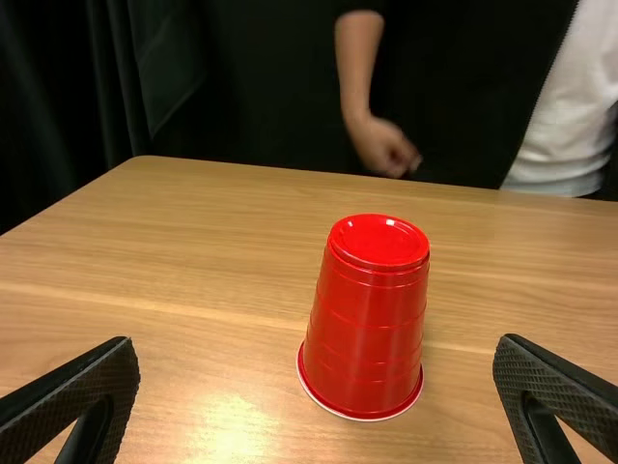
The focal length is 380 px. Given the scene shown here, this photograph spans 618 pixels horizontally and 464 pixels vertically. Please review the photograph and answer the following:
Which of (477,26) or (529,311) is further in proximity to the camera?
(477,26)

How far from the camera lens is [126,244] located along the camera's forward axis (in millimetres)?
415

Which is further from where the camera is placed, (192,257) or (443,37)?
(443,37)

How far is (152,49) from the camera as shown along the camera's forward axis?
0.650 metres

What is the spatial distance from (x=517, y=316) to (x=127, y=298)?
35.5 cm

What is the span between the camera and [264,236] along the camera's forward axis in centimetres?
44.3

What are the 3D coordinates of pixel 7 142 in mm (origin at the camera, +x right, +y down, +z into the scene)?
(-555, -160, 680)

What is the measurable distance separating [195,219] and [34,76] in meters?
0.450

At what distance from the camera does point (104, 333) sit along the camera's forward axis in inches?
11.92

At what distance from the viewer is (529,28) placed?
535mm

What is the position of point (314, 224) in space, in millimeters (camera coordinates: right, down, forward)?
(2, -7, 472)

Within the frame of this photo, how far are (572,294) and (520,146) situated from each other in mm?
322

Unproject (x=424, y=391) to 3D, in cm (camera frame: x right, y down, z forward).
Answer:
(8.1, 11.6, 27.0)

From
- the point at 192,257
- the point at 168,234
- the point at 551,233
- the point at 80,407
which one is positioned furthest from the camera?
the point at 551,233

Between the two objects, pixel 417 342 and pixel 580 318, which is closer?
pixel 417 342

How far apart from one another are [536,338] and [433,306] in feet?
0.288

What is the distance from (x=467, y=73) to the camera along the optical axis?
585 mm

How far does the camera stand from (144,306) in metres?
0.332

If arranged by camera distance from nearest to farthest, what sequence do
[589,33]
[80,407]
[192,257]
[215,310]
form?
[80,407]
[215,310]
[192,257]
[589,33]

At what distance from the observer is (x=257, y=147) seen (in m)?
0.741

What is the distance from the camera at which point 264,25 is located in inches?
25.08

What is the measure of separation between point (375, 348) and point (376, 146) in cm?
43.8

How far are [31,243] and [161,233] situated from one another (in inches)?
5.31
